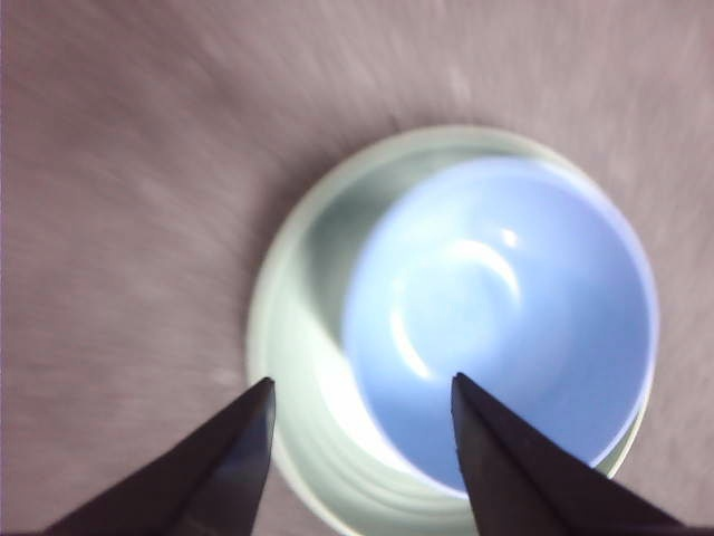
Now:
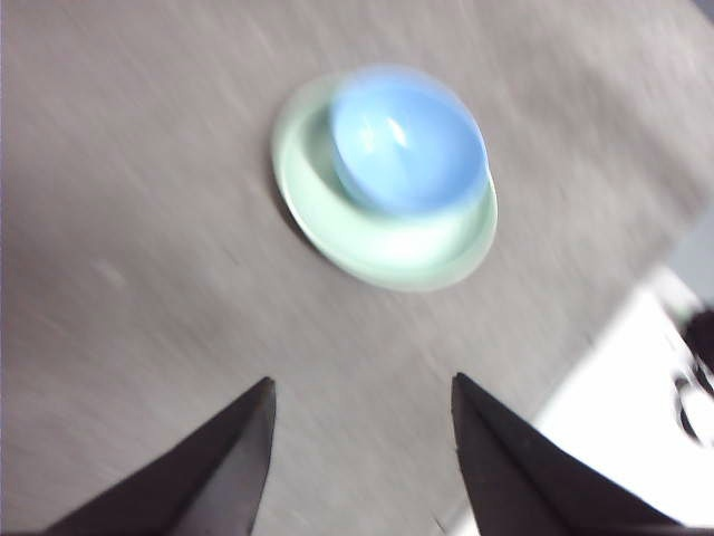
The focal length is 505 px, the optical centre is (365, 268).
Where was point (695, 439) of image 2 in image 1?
out of view
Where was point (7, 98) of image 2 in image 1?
out of view
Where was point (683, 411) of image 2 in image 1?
out of view
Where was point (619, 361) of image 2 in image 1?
out of view
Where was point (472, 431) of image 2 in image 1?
on the gripper
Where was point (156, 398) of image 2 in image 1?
out of view
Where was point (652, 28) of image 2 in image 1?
out of view
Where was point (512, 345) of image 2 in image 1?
out of view
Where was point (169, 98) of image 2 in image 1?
[72, 245]
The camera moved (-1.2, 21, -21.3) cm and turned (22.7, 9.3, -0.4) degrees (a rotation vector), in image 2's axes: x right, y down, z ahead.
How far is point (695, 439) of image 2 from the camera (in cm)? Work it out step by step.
In image 1: out of view, so can't triangulate
Estimated depth ≈ 47.4 cm
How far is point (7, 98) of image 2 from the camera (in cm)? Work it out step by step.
In image 1: out of view, so can't triangulate
Estimated depth ≈ 36.0 cm
